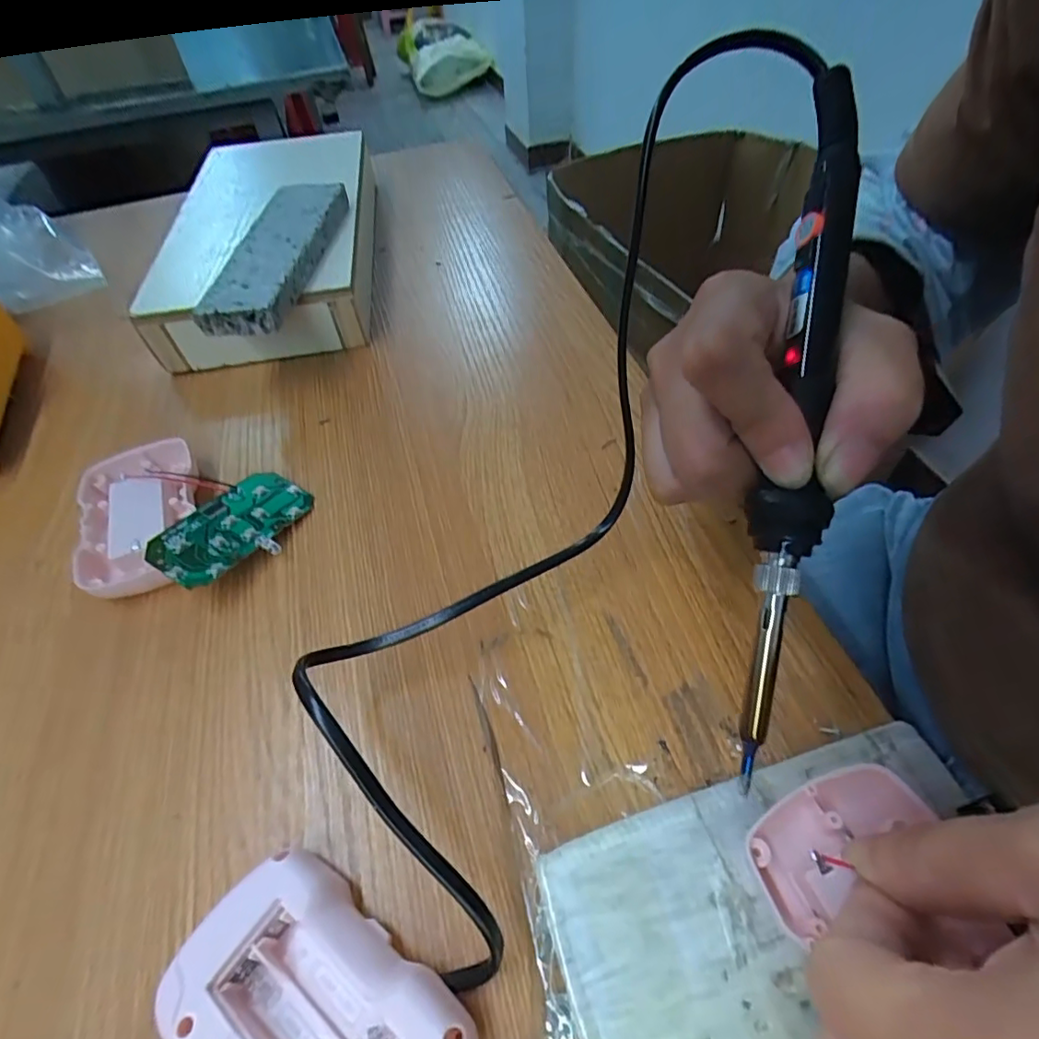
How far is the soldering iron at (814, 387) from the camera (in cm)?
16.0
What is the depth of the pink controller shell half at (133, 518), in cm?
27.7
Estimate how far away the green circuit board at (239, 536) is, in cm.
26.3
